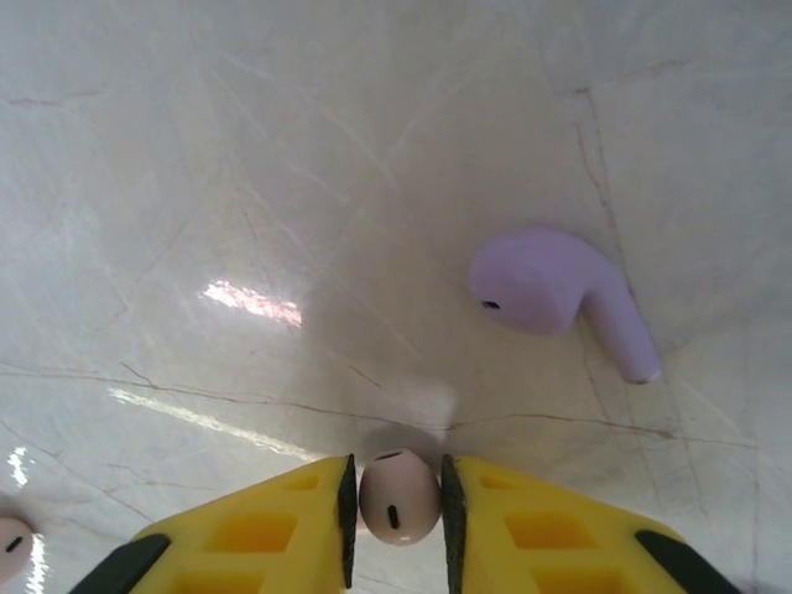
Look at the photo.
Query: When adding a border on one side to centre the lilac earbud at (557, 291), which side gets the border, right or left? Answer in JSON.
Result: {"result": "right"}
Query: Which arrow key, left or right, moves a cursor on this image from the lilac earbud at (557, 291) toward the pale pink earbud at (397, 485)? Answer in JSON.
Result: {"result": "left"}
